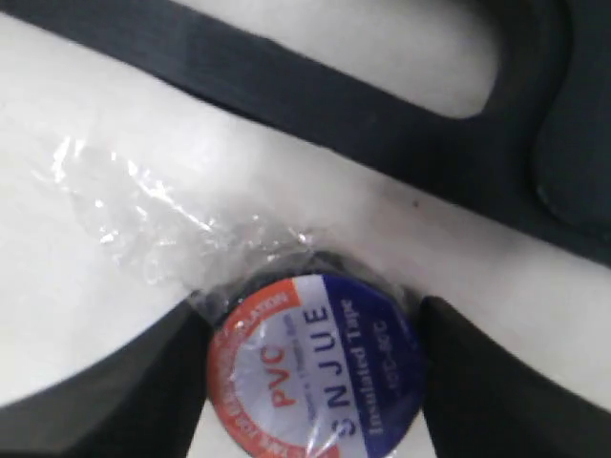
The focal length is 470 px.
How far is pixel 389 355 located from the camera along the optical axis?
0.280ft

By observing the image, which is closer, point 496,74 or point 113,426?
point 113,426

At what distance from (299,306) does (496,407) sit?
0.135 ft

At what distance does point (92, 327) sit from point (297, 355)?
2.44 inches

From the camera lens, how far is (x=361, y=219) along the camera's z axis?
11.5cm

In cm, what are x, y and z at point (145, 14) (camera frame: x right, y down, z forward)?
(-3.5, -4.3, 10.5)

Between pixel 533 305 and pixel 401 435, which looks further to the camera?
pixel 533 305

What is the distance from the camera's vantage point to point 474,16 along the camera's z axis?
0.104 metres

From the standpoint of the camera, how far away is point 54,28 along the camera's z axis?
108 millimetres

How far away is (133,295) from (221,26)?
0.070m

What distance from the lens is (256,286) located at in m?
0.102

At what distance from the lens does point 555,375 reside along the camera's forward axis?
121 millimetres

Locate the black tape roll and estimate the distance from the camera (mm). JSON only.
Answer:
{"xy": [316, 366], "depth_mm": 96}

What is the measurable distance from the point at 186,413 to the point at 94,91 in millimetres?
82

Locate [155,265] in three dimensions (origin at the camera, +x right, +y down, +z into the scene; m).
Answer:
(-0.038, 0.015, 0.121)

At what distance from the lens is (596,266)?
11.5 cm

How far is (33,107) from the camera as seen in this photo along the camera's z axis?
0.375 ft
